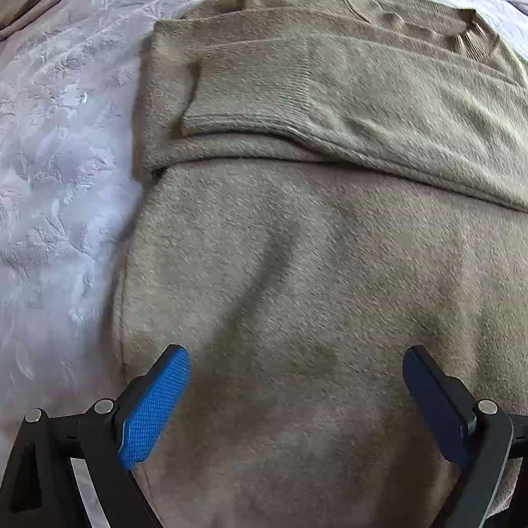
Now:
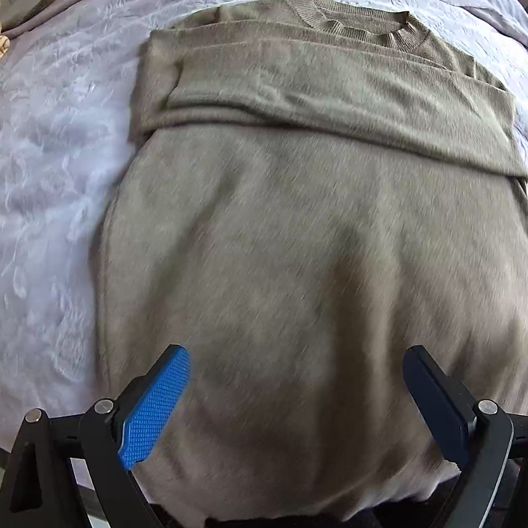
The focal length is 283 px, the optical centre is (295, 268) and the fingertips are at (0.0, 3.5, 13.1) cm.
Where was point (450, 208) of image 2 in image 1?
[527, 274]
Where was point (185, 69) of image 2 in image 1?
[203, 74]
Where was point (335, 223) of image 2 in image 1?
[417, 310]
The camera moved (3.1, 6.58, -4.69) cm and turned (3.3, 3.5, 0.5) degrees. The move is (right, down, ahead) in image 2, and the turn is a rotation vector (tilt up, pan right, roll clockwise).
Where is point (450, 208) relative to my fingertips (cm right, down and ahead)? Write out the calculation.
Match in image 1: (527, 274)
Lens distortion: too large to triangulate
Depth by eye ~ 22.1 cm
Right of the camera ~ 13.9 cm
Down from the camera ~ -5.3 cm
From the fingertips = (right, down, depth) - fingertips = (13.9, -5.3, 22.1) - (0.0, 3.5, 13.1) = (13.9, -8.8, 9.0) cm
Would the fingertips close on that exact spot? no
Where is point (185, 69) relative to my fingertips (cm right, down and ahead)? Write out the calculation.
Match in image 1: (203, 74)
Lens distortion: too large to triangulate
Depth by eye ~ 20.4 cm
Right of the camera ~ -10.5 cm
Down from the camera ~ -18.9 cm
From the fingertips = (right, down, depth) - fingertips = (-10.5, -18.9, 20.4) - (0.0, 3.5, 13.1) = (-10.5, -22.4, 7.3) cm
Would the fingertips close on that exact spot? no
